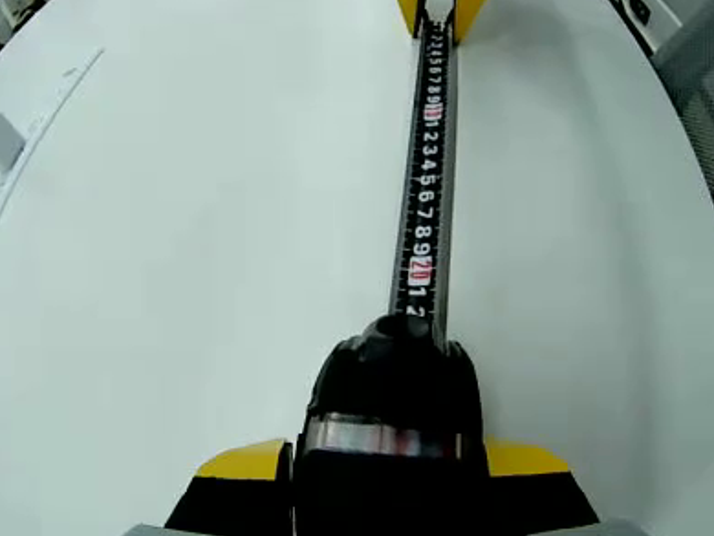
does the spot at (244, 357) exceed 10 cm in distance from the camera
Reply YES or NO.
YES

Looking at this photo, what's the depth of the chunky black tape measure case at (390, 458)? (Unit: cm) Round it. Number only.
7

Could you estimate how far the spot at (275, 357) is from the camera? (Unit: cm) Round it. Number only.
17

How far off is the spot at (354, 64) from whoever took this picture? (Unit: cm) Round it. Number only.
25

